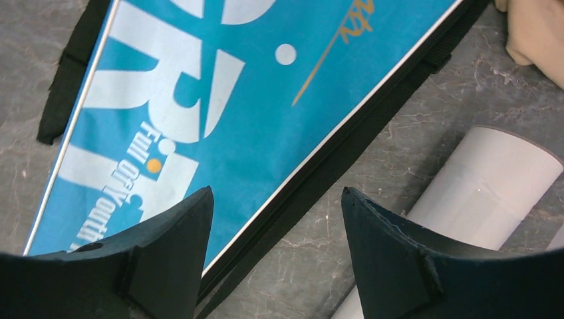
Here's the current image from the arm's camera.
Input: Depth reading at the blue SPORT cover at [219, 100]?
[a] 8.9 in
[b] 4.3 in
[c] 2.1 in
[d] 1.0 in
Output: [a]
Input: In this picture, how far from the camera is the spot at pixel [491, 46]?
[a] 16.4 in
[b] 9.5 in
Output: [b]
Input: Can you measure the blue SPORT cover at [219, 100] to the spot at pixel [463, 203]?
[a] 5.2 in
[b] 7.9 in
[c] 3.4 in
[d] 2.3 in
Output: [b]
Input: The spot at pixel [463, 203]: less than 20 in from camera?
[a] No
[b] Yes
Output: [b]
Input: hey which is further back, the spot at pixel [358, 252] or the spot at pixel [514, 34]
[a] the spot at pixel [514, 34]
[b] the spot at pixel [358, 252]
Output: [a]
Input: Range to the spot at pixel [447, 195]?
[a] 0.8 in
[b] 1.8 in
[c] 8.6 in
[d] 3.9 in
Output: [c]
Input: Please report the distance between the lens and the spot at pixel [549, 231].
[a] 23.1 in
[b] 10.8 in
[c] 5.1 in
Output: [b]
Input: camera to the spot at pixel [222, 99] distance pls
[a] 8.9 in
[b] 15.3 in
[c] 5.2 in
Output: [a]
